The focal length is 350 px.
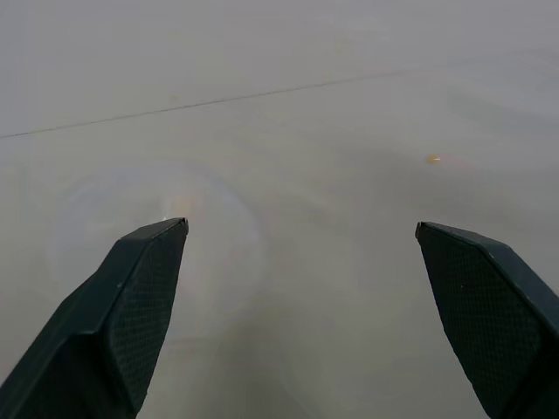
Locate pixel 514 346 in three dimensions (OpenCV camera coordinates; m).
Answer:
(0.043, 0.025, 0.062)

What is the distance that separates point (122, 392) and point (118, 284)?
2.0cm

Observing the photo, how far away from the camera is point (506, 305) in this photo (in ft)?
0.210

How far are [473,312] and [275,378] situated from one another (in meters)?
0.064

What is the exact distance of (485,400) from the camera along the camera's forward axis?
0.068m

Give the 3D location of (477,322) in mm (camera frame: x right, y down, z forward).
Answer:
(42, 24, 72)

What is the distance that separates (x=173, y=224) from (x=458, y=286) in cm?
7.2

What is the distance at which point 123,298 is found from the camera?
0.201 ft

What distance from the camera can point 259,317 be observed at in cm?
12.3

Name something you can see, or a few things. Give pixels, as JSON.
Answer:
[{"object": "small clear plastic funnel", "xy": [217, 249]}]

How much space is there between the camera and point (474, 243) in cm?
7.4

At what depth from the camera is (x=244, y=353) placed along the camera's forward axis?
112mm

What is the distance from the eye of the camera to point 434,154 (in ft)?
0.699

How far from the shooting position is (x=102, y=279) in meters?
0.063
